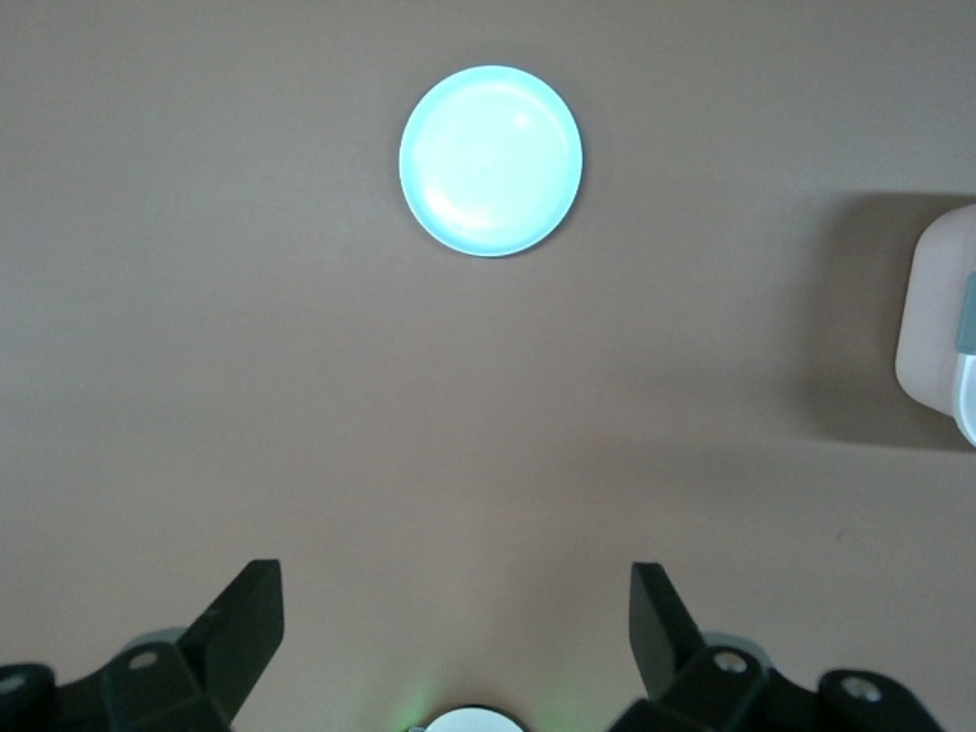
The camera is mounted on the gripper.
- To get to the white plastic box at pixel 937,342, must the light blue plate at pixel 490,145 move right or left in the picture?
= right
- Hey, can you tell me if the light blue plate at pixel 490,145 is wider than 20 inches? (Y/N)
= N
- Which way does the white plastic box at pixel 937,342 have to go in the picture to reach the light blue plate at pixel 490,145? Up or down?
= up
